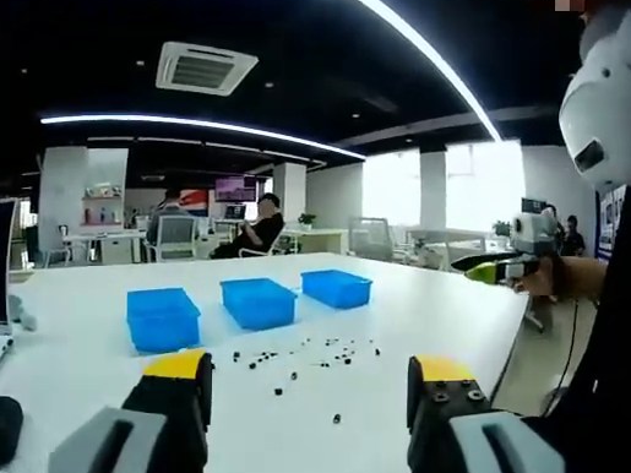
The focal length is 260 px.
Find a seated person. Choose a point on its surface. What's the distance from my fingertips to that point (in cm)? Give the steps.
Where the fingertips would meet: at (298, 339), depth ≈ 12.4 cm
Seated person: at (257, 229), depth ≈ 251.4 cm
Forward = object depth - fingertip depth = 251.4 - 12.4 = 239.0 cm
Right of the fingertips ≈ -44.2 cm
Down from the fingertips ≈ -15.0 cm
Straight-line distance = sqrt(forward^2 + right^2 + down^2) = sqrt(239.0^2 + (-44.2)^2 + (-15.0)^2) = 243.5 cm
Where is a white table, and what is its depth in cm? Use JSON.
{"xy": [382, 315], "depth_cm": 51.9}
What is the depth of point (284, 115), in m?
3.636
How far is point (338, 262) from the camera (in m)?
1.185
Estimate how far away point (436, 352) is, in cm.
33.9
